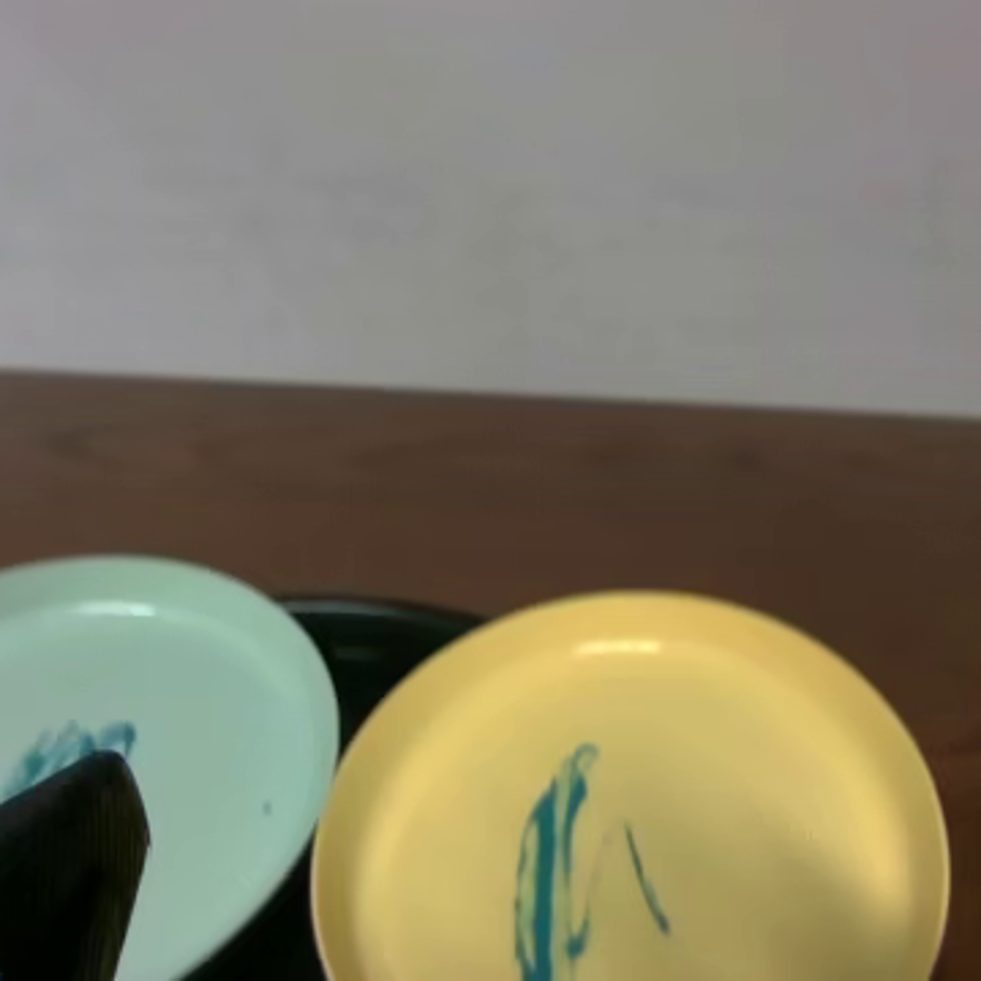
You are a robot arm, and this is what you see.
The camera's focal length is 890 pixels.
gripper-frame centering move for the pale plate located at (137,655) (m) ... left: 0.157 / down: 0.124
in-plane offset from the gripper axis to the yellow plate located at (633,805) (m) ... right: 0.025 / down: 0.139
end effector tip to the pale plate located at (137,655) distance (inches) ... 11.2
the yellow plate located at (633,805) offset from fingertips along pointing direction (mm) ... 143
